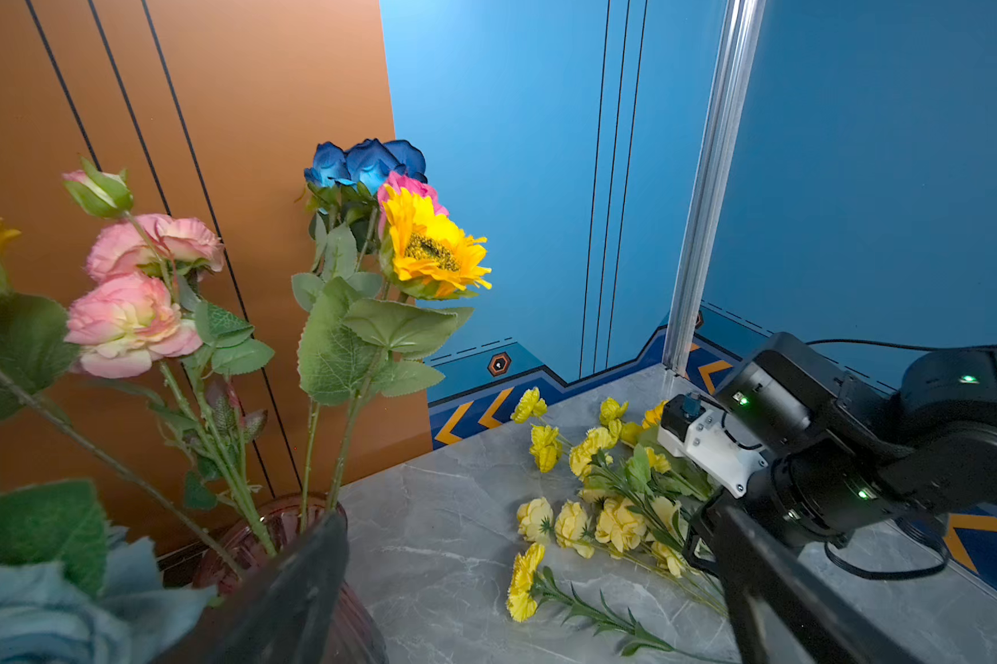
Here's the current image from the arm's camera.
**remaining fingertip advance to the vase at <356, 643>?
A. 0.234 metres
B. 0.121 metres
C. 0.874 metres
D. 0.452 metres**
B.

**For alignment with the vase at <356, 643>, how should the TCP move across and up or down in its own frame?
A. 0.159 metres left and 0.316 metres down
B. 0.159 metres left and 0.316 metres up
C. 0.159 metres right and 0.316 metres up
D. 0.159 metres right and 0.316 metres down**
A.

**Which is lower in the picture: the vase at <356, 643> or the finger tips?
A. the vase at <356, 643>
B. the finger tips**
A.

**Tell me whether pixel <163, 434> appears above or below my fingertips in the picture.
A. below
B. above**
B.

